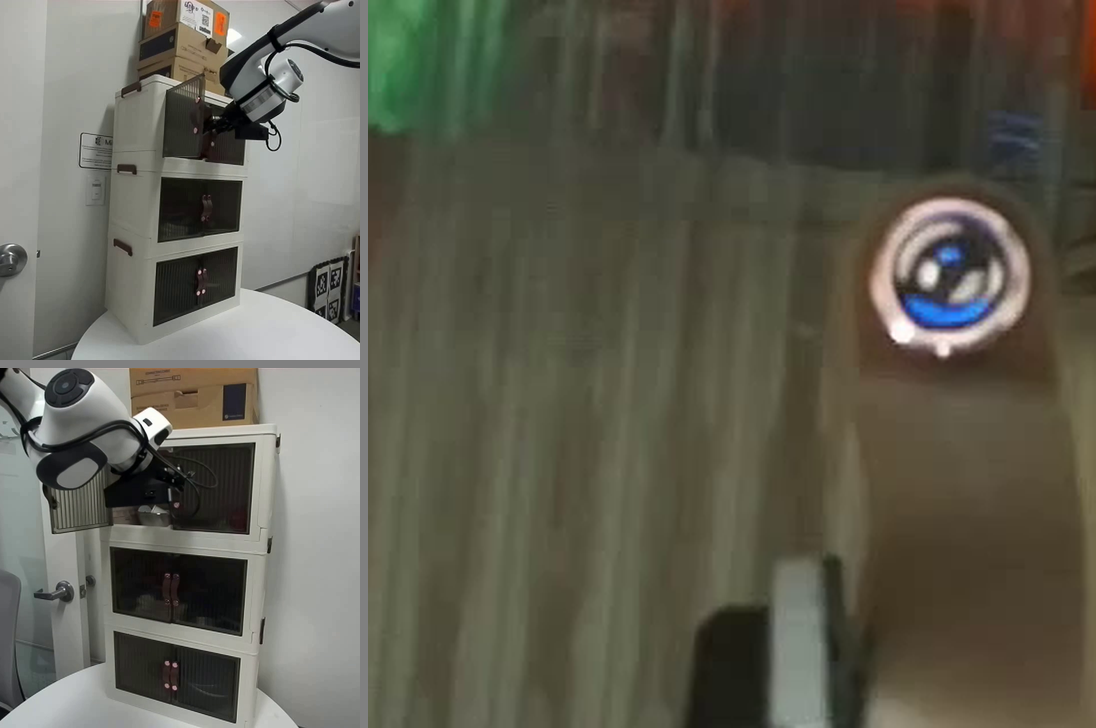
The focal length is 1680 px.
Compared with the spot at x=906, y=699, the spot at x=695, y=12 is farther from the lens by 2.7cm.
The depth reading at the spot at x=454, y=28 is 18.3cm.
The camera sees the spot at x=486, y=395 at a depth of 17.9cm.
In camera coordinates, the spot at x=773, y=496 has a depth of 17.3cm.
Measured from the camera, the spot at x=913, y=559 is 15.6cm away.
